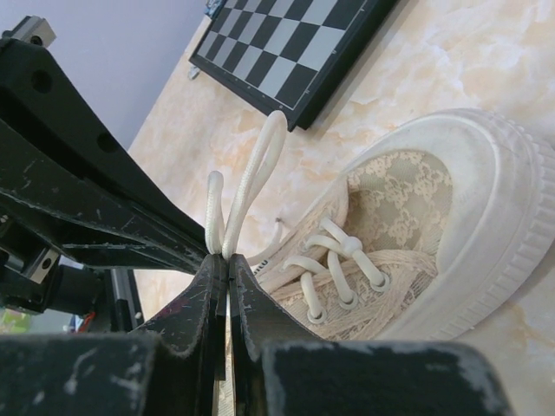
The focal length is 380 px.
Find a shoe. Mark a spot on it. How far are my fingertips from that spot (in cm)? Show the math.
Where the fingertips would meet: pixel (227, 262), depth ≈ 14.9 cm
Shoe: pixel (417, 243), depth ≈ 16.4 cm
Ahead = object depth − fingertip depth = 16.4 − 14.9 = 1.5 cm
Right of the fingertips ≈ 8.3 cm
Down from the fingertips ≈ -0.6 cm
Total distance = √(ahead² + right² + down²) = √(1.5² + 8.3² + (-0.6)²) = 8.5 cm
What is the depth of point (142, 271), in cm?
47.0
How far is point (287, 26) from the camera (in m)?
0.361
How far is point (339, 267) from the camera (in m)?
0.173
